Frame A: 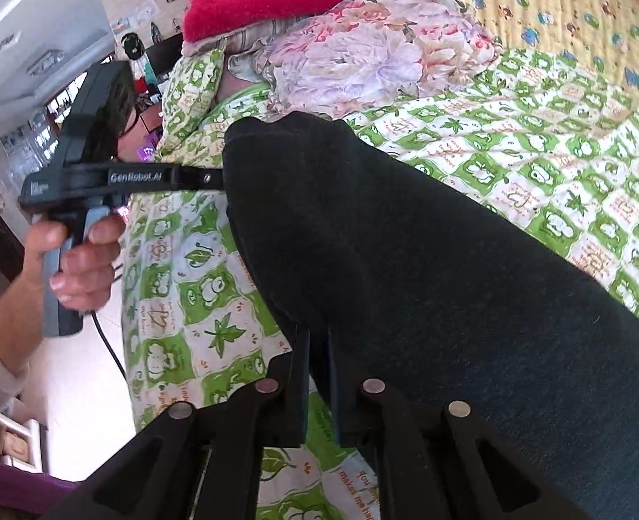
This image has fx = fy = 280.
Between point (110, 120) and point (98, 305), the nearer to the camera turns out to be point (110, 120).
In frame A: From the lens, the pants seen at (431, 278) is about 0.13 meters away.
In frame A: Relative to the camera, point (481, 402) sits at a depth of 0.09 meters.
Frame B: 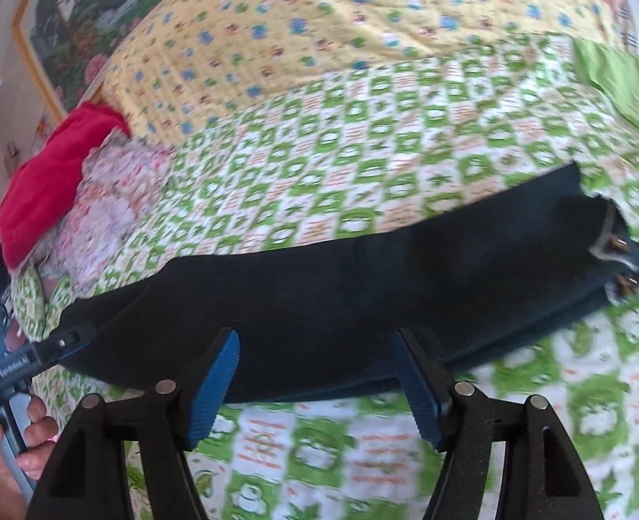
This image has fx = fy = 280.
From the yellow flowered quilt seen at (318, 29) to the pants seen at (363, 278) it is 0.47 meters.
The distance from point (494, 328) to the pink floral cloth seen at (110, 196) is 0.72 meters.
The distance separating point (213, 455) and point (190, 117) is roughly 0.67 meters.
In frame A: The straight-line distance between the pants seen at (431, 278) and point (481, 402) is 0.07 meters.
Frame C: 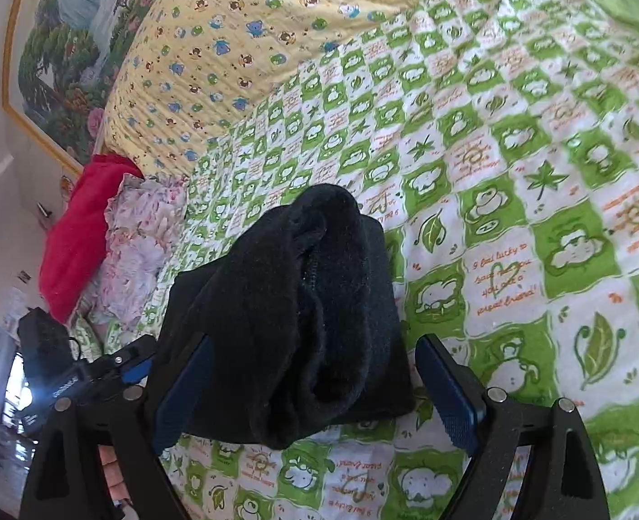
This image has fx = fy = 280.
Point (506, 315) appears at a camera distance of 0.10 meters.
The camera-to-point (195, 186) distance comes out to 0.61 meters.
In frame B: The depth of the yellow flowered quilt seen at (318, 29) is 0.38 meters.
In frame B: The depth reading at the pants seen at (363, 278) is 0.20 meters.
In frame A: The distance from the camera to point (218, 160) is 0.32 meters.
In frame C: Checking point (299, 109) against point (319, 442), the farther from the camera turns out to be point (299, 109).
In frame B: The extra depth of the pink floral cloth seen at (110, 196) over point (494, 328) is 0.37 meters.
